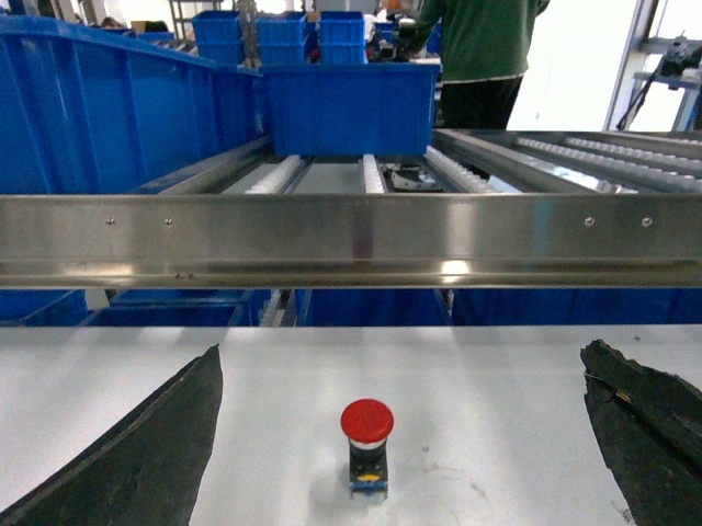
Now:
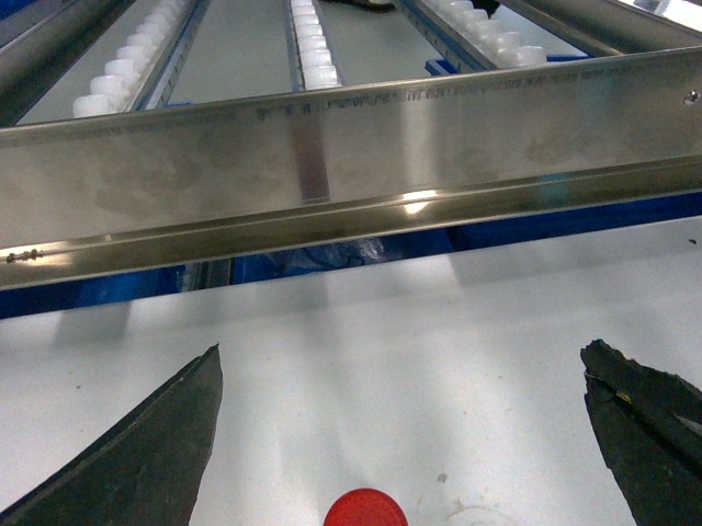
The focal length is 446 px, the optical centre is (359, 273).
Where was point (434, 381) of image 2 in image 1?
[429, 395]
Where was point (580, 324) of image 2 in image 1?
[542, 376]
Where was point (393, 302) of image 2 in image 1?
[407, 348]
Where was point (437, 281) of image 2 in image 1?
[440, 339]
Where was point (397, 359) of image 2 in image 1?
[404, 380]
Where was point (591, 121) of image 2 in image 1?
[530, 226]
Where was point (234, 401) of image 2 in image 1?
[288, 388]
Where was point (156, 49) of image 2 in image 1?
[274, 189]
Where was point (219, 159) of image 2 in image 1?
[315, 222]
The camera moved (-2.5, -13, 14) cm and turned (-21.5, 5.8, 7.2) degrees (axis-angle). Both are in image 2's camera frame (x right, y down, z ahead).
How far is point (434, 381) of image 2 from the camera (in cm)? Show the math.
Match in image 1: (429, 395)
Lens distortion: small
With the camera's turn undone = (429, 395) rotated by (21.5, -5.8, -7.2) degrees = (385, 218)
Shift in y = 218 − 381 = -163 px
Pixels from centre = 218 − 273 = -55 px
Depth = (focal length × move down − pixels from centre × move ahead) / shift = (446 × (-13) − (-55) × 14) / (-163) = (-5798 − (-770)) / (-163) = -5028 / (-163) = 30.8 cm
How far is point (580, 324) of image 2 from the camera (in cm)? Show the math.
Match in image 1: (542, 376)
Lens distortion: small
With the camera's turn undone = (542, 376) rotated by (21.5, -5.8, -7.2) degrees = (491, 186)
Shift in y = 186 − 324 = -138 px
Pixels from centre = 186 − 273 = -87 px
Depth = (focal length × move down − pixels from centre × move ahead) / shift = (446 × (-13) − (-87) × 14) / (-138) = (-5798 − (-1218)) / (-138) = -4580 / (-138) = 33.2 cm
